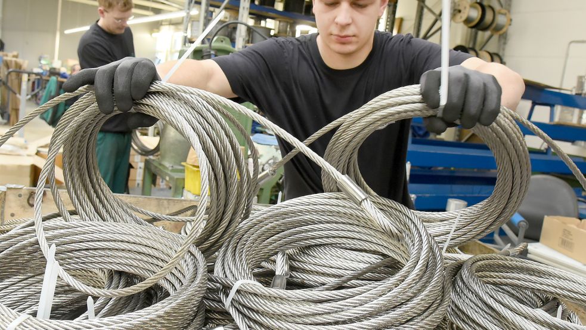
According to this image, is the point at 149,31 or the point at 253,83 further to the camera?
the point at 149,31

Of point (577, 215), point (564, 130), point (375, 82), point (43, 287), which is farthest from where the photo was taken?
point (564, 130)

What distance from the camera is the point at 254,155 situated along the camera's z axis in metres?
1.00

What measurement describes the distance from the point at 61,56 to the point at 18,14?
5.42 feet

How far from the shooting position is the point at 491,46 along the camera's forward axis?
6230 mm

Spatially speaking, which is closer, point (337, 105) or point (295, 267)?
point (295, 267)

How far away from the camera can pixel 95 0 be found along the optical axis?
1341cm

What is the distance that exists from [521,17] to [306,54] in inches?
213

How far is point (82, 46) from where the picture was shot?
8.39 feet

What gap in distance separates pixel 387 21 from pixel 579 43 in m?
2.20

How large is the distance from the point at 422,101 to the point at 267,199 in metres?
2.27

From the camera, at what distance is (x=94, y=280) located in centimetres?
96

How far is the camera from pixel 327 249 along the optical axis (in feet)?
3.39

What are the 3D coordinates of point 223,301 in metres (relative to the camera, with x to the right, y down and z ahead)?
(-0.13, 0.25, 0.80)

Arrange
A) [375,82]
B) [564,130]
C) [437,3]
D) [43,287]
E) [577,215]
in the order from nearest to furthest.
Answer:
[43,287], [375,82], [577,215], [564,130], [437,3]

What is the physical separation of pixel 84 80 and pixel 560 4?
19.2ft

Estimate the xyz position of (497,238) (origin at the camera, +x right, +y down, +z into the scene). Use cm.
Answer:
(110, 40, 239)

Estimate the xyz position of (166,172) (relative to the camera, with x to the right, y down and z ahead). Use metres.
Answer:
(-0.86, 0.05, 3.02)

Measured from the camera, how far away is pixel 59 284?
86 cm

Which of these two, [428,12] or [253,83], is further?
[428,12]

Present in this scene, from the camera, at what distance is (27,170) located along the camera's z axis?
2650 millimetres

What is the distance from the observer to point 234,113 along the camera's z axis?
317 centimetres

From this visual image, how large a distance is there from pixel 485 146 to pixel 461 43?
3174 millimetres
